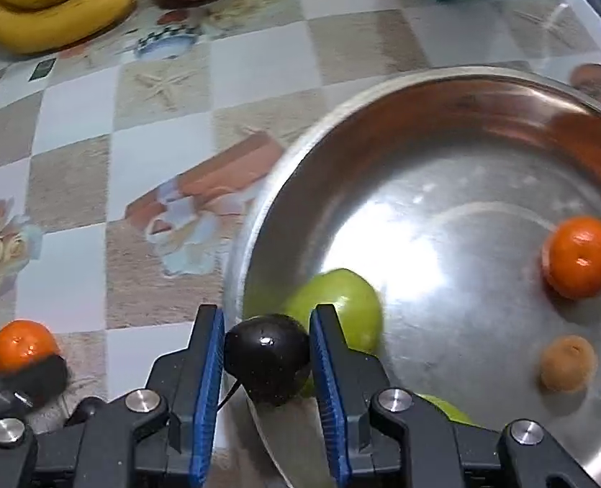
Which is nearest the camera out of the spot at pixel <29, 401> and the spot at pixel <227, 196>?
spot at pixel <29, 401>
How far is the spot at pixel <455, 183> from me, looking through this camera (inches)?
8.3
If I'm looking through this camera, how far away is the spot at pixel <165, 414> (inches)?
3.0
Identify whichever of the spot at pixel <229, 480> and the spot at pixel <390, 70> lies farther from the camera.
spot at pixel <390, 70>
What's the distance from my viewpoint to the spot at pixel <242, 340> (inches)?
4.7
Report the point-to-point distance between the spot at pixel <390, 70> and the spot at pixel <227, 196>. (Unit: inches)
4.7
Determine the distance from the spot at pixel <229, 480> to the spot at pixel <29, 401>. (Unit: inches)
3.7
